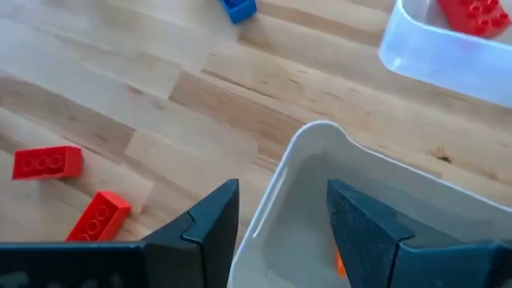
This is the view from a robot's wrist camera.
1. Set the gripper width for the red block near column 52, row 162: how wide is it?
It measures about 3.2 centimeters.
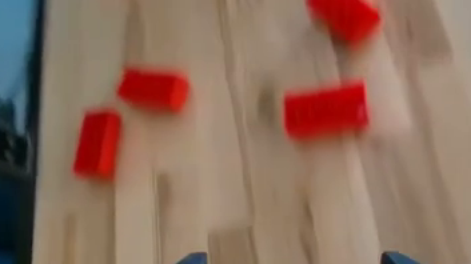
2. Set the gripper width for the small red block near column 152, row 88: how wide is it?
It measures about 3.5 centimeters.
